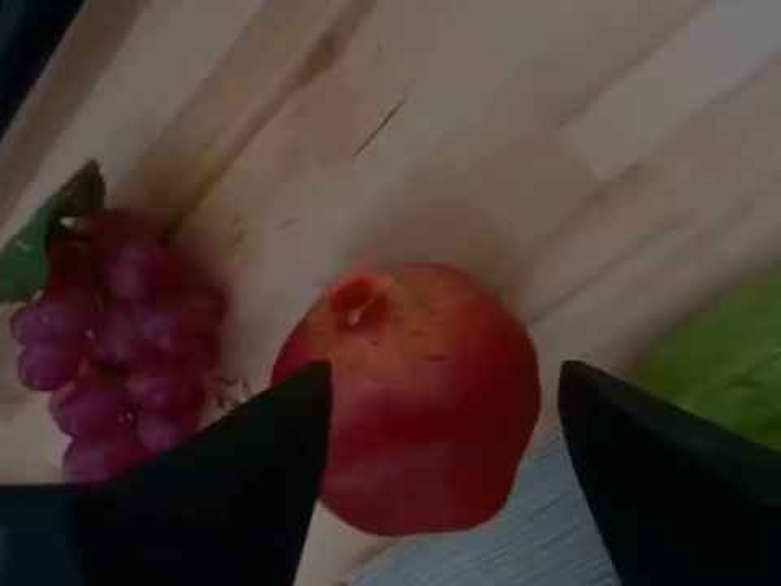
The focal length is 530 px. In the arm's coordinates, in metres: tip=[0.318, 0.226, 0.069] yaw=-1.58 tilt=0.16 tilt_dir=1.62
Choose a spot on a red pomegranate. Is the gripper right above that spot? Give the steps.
Red pomegranate: pixel (412, 391)
Going straight down, the gripper lands at: (459, 366)
Gap right in the image ~ -0.010 m
Gap up in the image ~ -0.004 m
Image right, in the arm's axes = (cos(yaw), sin(yaw)) = (cos(-1.58), sin(-1.58)) = (-0.009, -1.000)
Image up, in the arm's axes = (-sin(yaw), cos(yaw)) = (1.000, -0.009)
Move = gap right * image right + gap up * image up = -0.010 * (-0.009, -1.000) + (-0.004) * (1.000, -0.009) = (-0.004, 0.010) m
Goal = tip + move = (0.318, 0.226) + (-0.004, 0.010) = (0.314, 0.236) m
Distance to move = sqrt((-0.004)**2 + 0.010**2) = 0.011 m
Lined up (within 0.02 m)? 0.011 < 0.02, so yes
